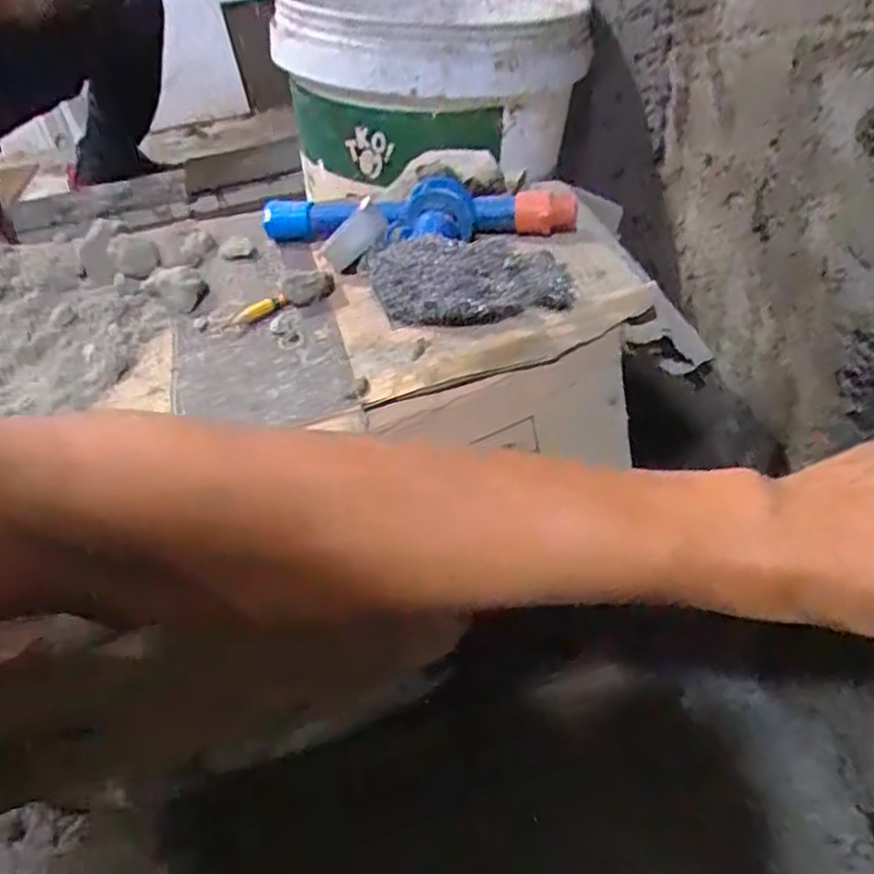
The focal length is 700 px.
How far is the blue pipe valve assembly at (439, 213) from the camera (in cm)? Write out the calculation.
Opposite edges: (263, 211), (577, 207)
True size: about 20.1 cm
Apparent size = sqrt((577 - 263)^2 + (211 - 207)^2) = 314 px
Depth = focal length * true size / apparent size = 700 * 20.1 / 314 = 44.8 cm
